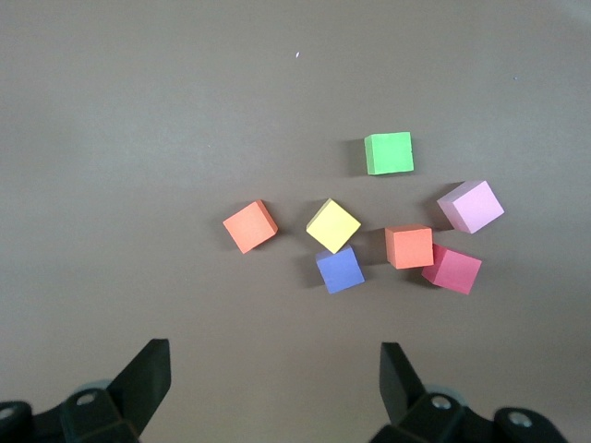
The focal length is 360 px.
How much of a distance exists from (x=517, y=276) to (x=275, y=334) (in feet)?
1.448

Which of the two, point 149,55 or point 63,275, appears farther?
point 63,275

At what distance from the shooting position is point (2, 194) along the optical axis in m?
0.610

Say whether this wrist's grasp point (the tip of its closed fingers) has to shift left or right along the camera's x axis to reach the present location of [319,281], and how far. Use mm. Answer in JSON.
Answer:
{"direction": "right", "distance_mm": 47}

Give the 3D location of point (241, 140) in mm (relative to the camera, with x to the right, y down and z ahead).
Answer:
(-95, -142, 599)

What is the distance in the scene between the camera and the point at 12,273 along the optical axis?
2.063ft

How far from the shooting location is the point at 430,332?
2.105ft

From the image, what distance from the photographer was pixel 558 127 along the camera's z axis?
595 mm

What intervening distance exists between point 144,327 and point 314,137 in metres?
0.452

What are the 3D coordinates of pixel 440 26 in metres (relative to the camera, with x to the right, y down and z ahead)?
(0.229, -0.323, 0.575)

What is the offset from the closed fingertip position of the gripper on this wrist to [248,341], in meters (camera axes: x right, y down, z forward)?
(-0.079, 0.148, 0.481)

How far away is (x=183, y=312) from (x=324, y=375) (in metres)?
0.280

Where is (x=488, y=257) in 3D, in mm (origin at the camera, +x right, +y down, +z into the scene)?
(334, 55, 624)

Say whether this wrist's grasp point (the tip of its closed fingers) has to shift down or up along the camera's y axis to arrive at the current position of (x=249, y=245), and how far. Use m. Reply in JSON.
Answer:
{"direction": "up", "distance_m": 0.030}

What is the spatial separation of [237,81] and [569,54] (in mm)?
543

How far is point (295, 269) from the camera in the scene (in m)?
0.627

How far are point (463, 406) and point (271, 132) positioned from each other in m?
0.544

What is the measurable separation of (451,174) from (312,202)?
0.240m

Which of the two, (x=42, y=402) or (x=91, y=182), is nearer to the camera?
(x=91, y=182)

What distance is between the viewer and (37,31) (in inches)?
22.72

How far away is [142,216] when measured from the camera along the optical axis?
61.5 cm

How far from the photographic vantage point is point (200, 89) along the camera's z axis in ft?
1.929

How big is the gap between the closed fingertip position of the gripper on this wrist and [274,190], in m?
0.463

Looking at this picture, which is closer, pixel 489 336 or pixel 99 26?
pixel 99 26

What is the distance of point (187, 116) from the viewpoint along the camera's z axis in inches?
23.37
